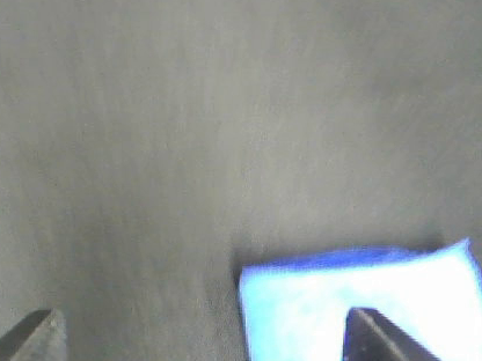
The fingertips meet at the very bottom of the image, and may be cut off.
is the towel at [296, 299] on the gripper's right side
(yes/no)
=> yes
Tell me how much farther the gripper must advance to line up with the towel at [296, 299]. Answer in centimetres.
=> 22.5
